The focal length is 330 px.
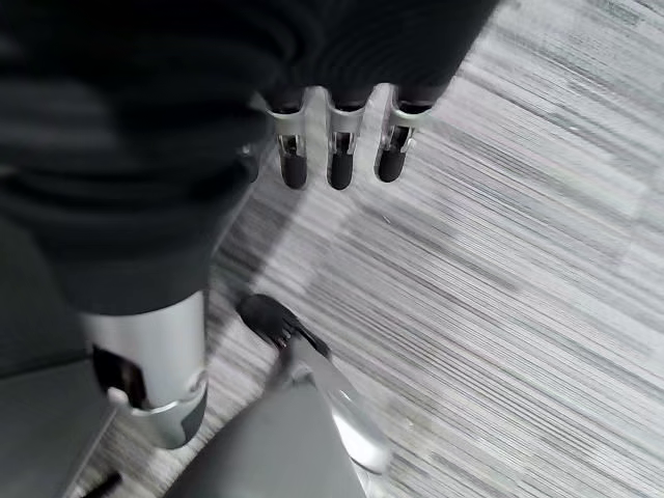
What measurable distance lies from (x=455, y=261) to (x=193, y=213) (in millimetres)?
578

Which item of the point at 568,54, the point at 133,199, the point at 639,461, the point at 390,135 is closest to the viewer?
the point at 133,199

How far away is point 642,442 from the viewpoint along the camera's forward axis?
52.6cm

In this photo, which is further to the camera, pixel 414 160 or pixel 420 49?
pixel 414 160

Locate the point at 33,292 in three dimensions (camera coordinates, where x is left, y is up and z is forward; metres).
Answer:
(0.170, -0.016, 0.197)

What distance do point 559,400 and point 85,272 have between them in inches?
27.11

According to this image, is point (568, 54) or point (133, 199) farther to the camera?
point (568, 54)

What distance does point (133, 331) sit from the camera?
84 mm

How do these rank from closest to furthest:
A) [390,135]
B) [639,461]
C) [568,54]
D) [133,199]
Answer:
1. [133,199]
2. [390,135]
3. [639,461]
4. [568,54]

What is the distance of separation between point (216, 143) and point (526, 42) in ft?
2.71

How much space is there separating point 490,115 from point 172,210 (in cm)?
70.9

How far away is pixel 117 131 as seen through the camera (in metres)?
0.05

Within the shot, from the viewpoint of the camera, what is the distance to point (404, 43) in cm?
7.6

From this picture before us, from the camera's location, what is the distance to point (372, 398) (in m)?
0.55

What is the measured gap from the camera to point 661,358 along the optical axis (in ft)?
1.79

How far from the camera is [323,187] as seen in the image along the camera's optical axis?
2.001 ft

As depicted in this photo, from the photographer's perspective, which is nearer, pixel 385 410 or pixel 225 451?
pixel 225 451

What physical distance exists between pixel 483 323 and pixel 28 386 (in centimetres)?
59.1

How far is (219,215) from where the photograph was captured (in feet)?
0.24

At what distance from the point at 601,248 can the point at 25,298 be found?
0.77 m

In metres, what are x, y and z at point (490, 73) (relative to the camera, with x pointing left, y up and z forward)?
(-0.333, 0.369, 0.629)

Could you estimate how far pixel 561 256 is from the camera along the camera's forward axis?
57.5cm

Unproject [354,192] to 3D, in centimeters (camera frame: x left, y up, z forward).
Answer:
(-7.0, 13.6, 60.7)
